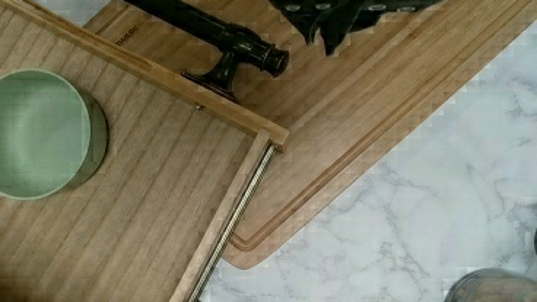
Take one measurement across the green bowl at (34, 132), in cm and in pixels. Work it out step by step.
Actual span ≈ 11.4 cm
Edge pixels: (16, 72), (56, 191)
Apparent span = √((56 - 16)² + (191 - 72)²) = 126 px
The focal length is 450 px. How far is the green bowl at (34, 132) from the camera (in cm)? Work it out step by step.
Distance = focal length · actual span / apparent span = 450 · 11.4 / 126 = 40.7 cm
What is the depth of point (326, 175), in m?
0.42
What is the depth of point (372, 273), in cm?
41.4
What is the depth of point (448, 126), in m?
0.42
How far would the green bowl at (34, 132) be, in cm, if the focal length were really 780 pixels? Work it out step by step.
Distance = focal length · actual span / apparent span = 780 · 11.4 / 126 = 70.6 cm
